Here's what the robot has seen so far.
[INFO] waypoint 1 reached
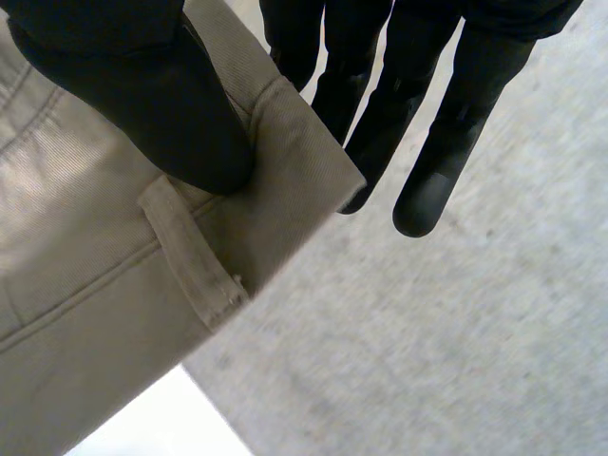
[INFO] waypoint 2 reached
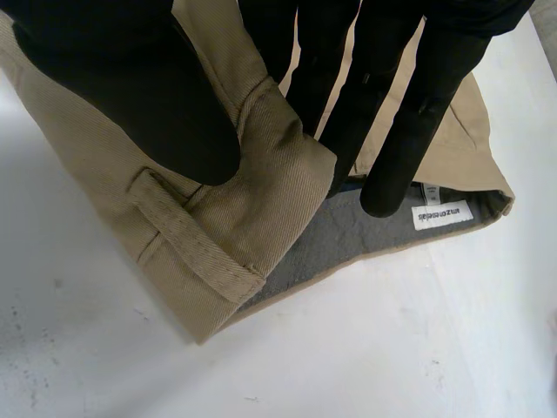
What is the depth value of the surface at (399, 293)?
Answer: 226 mm.
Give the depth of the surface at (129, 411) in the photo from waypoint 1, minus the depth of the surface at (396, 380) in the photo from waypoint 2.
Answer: 341 mm.
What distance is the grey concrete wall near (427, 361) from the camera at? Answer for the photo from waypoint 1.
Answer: 658 mm.
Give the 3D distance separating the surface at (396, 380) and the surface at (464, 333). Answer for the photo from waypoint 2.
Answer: 84 mm.
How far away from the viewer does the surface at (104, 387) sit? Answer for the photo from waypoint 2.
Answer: 127 mm.
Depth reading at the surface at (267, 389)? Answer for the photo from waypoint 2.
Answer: 160 mm.
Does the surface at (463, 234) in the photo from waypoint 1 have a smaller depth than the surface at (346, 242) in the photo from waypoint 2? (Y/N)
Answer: N.
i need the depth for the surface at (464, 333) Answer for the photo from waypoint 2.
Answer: 254 mm.
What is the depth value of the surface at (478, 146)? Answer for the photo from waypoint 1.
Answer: 670 mm.
